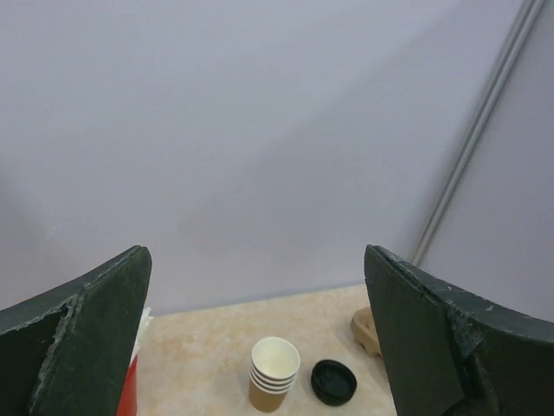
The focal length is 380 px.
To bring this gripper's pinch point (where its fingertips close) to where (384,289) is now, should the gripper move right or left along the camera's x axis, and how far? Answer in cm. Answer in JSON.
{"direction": "right", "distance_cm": 4.5}

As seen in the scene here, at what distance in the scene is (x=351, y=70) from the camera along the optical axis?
741mm

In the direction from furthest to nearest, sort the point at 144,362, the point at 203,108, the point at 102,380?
the point at 144,362
the point at 203,108
the point at 102,380

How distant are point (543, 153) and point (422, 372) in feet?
3.020

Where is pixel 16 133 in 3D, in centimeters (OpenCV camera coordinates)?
(-40.6, -11.6, 55.6)

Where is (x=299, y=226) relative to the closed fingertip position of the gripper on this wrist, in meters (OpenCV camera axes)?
(0.060, 0.025, 0.755)

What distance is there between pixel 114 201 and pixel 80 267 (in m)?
0.163

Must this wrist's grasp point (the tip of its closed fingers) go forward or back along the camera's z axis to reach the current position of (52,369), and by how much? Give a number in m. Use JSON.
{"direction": "back", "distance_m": 0.073}

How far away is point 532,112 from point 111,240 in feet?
3.080

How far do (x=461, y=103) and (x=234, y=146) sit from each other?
56.7 centimetres

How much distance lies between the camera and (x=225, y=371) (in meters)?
0.773

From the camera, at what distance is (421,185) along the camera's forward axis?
100.4cm

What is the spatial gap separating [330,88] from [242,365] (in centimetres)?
60.0

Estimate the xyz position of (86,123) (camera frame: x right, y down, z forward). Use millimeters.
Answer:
(-312, -138, 590)

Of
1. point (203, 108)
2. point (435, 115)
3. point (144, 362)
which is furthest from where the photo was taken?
point (435, 115)

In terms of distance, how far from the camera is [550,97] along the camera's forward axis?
813 millimetres

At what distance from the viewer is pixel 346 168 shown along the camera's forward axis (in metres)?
0.870

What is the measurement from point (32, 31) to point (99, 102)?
5.01 inches

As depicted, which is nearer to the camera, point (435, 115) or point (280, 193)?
point (280, 193)

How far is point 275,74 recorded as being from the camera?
68.2cm

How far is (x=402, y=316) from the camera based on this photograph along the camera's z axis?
0.113 meters

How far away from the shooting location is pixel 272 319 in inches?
36.42

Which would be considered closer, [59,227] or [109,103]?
[109,103]

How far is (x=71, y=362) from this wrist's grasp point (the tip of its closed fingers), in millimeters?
78

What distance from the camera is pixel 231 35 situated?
0.614 m

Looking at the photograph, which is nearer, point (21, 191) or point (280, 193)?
point (21, 191)

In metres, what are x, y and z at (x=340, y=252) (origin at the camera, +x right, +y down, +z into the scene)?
(0.168, 0.119, 1.014)
